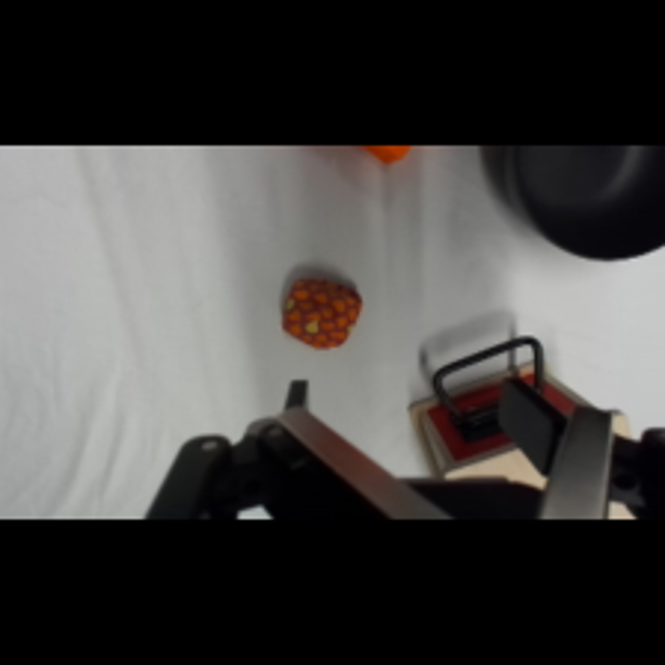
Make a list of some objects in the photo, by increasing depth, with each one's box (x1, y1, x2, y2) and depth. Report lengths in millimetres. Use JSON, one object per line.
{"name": "orange object", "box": [282, 279, 362, 350], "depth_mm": 300}
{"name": "black bowl", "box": [508, 145, 665, 261], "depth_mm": 323}

